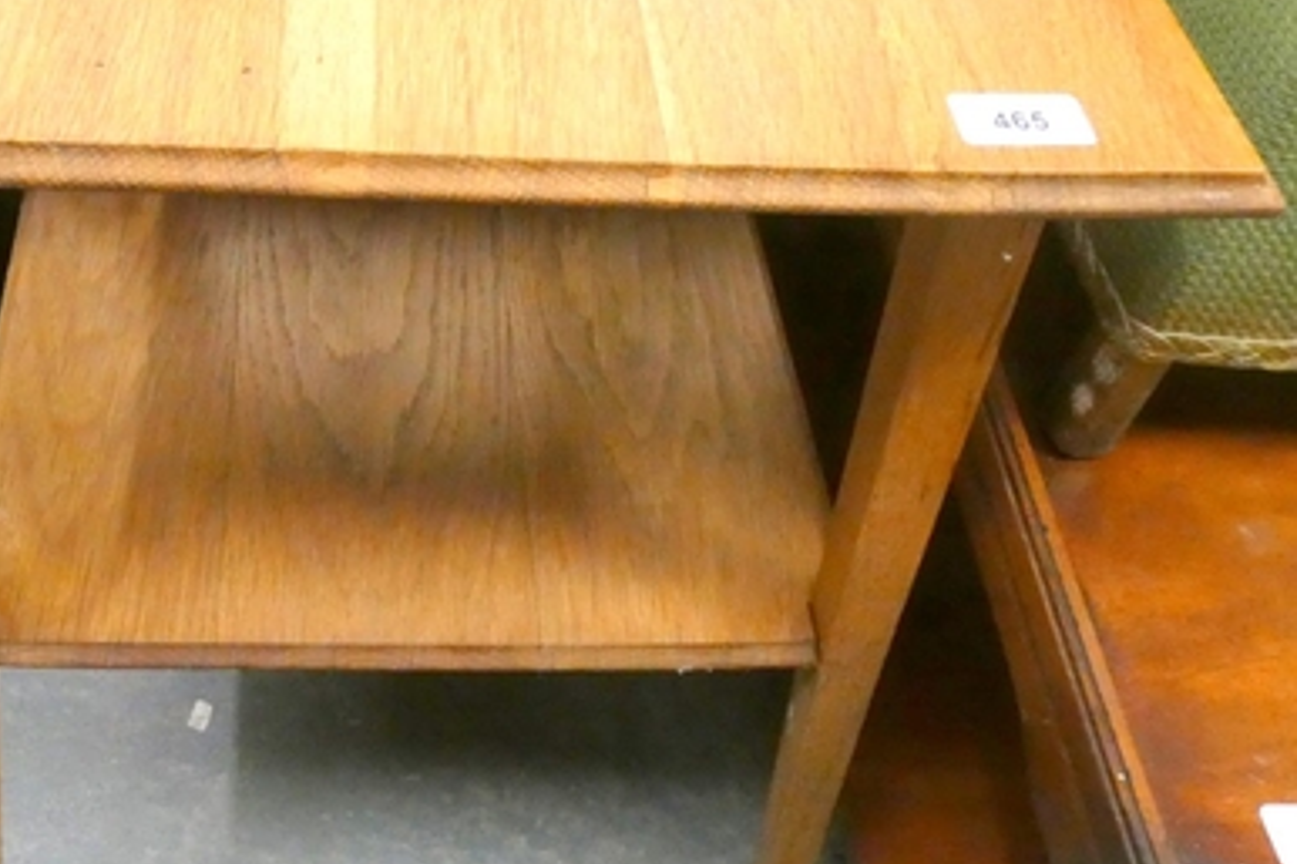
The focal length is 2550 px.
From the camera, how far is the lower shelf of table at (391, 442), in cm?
101.0 centimeters.
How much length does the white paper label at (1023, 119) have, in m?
0.041 meters.
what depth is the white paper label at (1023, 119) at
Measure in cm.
75.6 centimeters.
